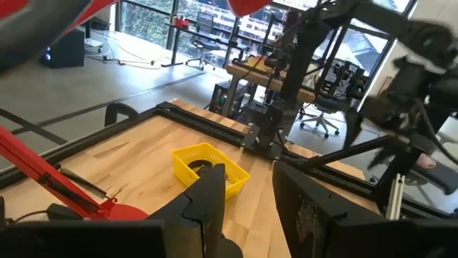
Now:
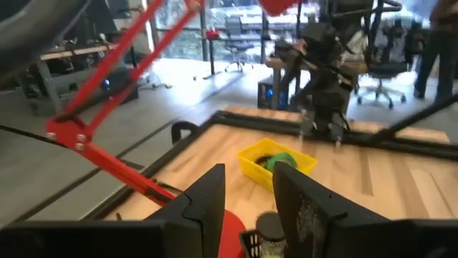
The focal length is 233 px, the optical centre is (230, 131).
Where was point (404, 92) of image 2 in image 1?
[339, 128]
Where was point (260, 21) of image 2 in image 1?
[231, 25]
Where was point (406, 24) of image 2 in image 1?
[352, 68]
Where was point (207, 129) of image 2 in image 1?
[148, 118]
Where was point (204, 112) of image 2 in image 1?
[152, 100]
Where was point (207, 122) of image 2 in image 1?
[150, 112]
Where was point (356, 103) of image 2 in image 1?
[298, 127]
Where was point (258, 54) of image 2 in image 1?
[222, 57]
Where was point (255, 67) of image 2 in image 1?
[216, 69]
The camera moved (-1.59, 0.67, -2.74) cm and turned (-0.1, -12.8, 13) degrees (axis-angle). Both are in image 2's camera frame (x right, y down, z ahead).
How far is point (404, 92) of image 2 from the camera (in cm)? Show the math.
Same point in image 1: (339, 128)
Lens distortion: small
Without the rotation = (339, 128) rotated by (0.1, 12.8, -13) degrees = (406, 93)
Disparity in x = 406 - 404 = 2 px, too small to triangulate
Depth ~ 332.0 cm
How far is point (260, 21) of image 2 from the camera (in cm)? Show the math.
Same point in image 1: (231, 25)
Lens distortion: small
Without the rotation = (231, 25) rotated by (0.1, 12.8, -13) degrees = (259, 20)
Disparity in x = 259 - 260 = -1 px, too small to triangulate
Depth ~ 429.2 cm
